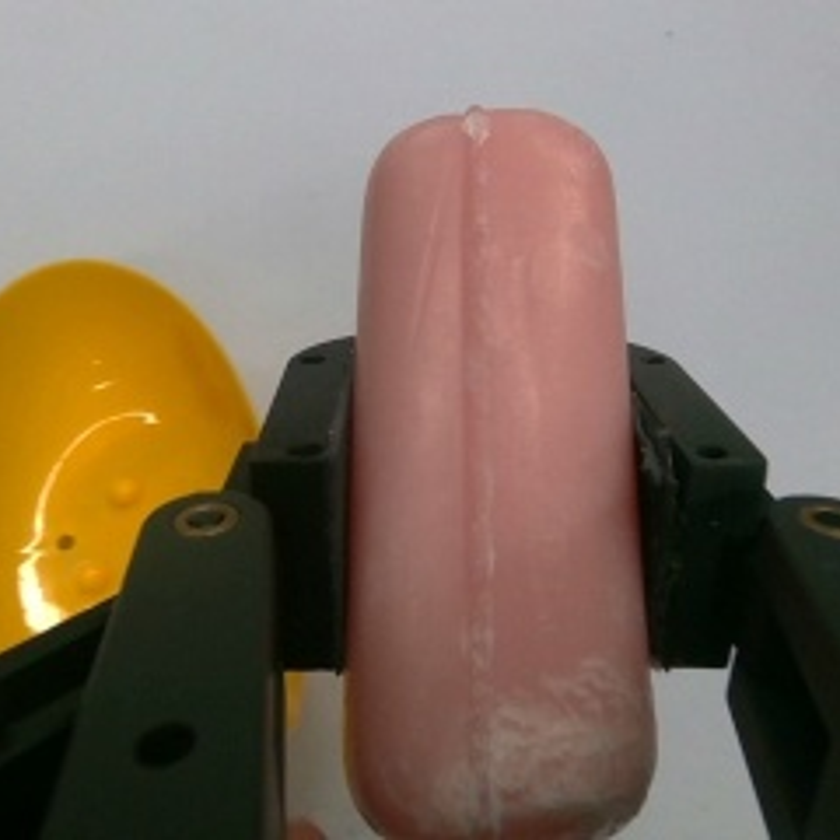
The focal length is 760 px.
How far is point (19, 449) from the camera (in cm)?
17.2
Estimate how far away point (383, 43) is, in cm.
28.6
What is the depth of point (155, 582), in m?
0.068
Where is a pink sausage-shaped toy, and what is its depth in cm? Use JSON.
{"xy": [495, 680], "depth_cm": 7.4}
